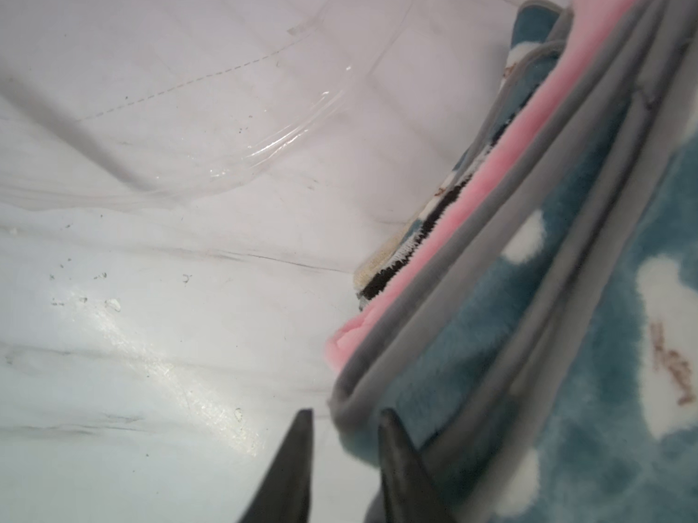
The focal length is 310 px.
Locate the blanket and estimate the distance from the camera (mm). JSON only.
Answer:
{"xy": [632, 275], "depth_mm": 105}

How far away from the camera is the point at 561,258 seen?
0.108 meters

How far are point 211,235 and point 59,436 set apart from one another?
0.193 metres

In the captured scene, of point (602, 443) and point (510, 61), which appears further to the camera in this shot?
point (510, 61)

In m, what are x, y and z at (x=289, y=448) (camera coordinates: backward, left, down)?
(-0.078, 0.015, 0.043)

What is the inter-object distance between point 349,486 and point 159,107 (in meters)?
0.359

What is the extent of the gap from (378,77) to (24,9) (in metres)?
0.299

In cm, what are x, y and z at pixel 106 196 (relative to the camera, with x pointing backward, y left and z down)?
(-25.8, 20.4, -5.1)

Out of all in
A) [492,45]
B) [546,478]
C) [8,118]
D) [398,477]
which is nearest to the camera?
[398,477]

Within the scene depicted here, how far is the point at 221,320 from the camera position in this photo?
0.274 metres

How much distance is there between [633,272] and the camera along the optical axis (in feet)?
0.345

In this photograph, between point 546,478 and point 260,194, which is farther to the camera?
point 260,194

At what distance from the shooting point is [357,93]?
29.4 cm

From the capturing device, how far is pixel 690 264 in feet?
0.354

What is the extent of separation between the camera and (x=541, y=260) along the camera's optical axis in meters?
0.110

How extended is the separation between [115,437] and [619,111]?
0.383m

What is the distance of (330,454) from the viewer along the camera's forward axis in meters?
0.291

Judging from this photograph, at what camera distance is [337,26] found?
290mm
